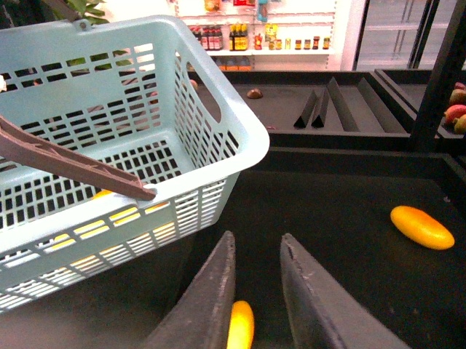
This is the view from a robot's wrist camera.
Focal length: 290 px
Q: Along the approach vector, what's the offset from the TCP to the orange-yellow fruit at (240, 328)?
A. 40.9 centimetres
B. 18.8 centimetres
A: B
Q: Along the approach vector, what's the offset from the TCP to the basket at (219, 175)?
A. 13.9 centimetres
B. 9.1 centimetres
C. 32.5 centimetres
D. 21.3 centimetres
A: A
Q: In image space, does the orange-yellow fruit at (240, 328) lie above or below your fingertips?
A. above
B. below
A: B
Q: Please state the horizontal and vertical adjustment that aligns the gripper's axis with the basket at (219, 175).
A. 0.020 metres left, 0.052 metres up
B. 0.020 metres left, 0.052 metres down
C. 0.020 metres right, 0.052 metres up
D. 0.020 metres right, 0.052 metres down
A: B
